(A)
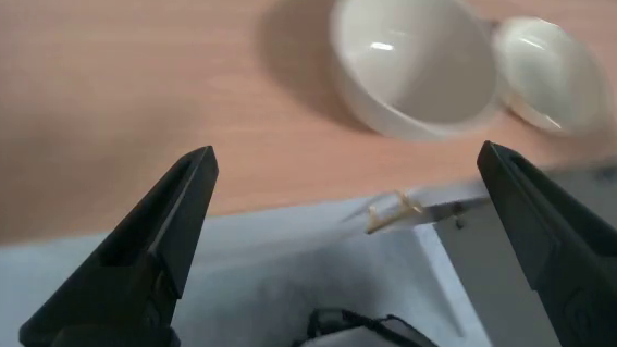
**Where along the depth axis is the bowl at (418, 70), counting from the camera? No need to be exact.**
304mm.

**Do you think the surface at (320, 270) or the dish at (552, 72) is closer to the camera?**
The dish at (552, 72).

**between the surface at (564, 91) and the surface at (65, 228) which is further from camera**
The surface at (564, 91).

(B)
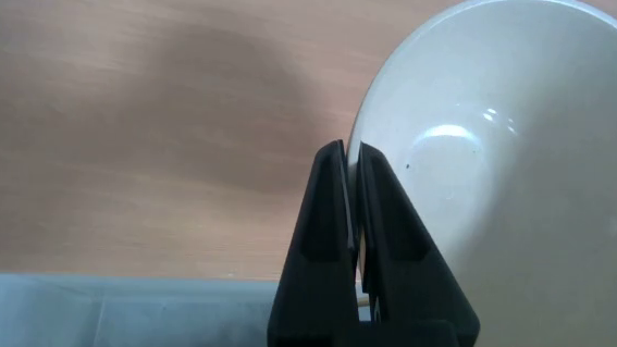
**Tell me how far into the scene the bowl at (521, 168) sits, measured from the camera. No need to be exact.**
173mm.

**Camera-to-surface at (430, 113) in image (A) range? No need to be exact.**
277mm.

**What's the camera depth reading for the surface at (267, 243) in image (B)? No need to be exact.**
215mm.

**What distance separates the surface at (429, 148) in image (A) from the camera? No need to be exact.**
271mm.

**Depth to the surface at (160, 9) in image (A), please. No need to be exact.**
256mm.

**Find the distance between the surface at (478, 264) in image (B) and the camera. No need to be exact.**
168mm.

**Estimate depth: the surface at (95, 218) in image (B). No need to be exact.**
188mm.

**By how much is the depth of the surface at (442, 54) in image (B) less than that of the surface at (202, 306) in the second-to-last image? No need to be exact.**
750mm.

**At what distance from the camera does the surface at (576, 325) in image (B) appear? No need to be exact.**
139mm.

